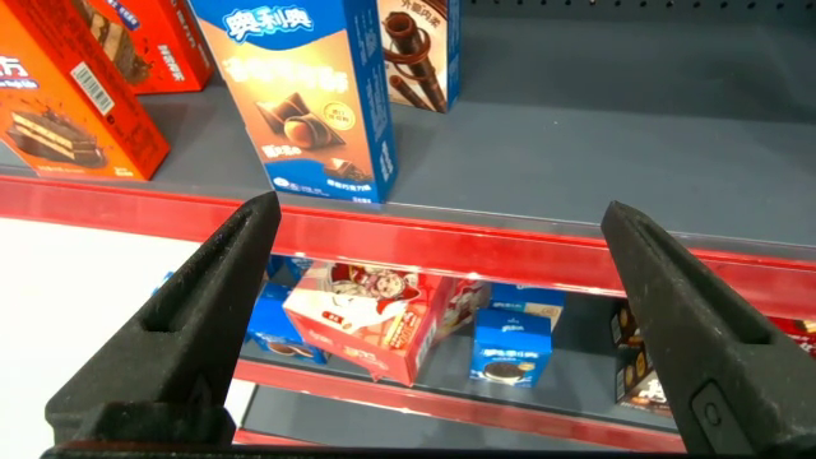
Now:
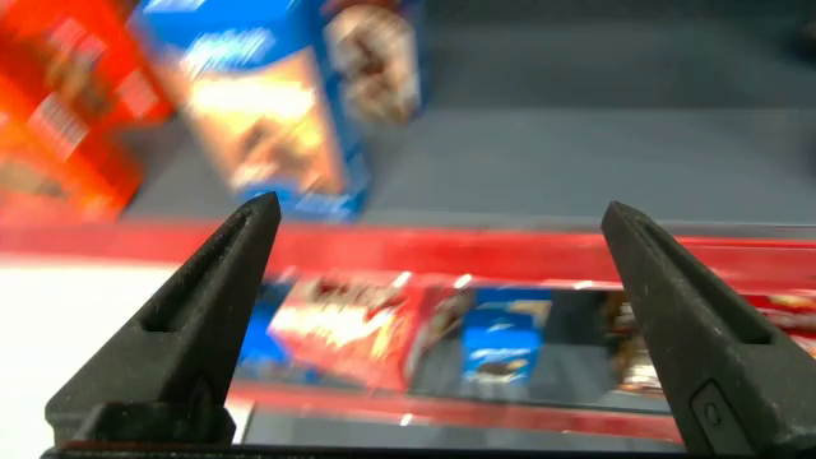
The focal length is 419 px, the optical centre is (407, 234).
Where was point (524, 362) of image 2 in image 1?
[532, 366]
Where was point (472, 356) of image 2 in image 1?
[479, 355]
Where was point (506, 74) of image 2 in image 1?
[542, 71]
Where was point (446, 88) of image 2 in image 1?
[480, 81]
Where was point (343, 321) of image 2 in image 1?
[355, 310]
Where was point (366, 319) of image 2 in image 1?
[378, 308]
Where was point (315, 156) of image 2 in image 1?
[343, 139]
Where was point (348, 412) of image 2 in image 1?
[351, 398]
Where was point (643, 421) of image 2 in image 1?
[648, 437]
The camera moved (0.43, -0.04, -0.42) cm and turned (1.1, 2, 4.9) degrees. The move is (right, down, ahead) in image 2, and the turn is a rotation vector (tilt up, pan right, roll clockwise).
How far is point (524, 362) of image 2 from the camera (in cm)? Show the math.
Match in image 1: (532, 366)
Lens distortion: small
With the camera's turn undone = (532, 366) rotated by (-1.1, -2, -4.9) degrees = (528, 363)
Parallax in x = 528 - 524 = 4 px, too small to triangulate
Estimated depth: about 54.5 cm
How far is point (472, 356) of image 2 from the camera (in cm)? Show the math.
Match in image 1: (479, 355)
Lens distortion: small
With the camera's turn undone = (479, 355) rotated by (-1.1, -2, -4.9) degrees = (475, 357)
Parallax in x = 475 - 472 = 3 px, too small to triangulate
Estimated depth: about 54.6 cm
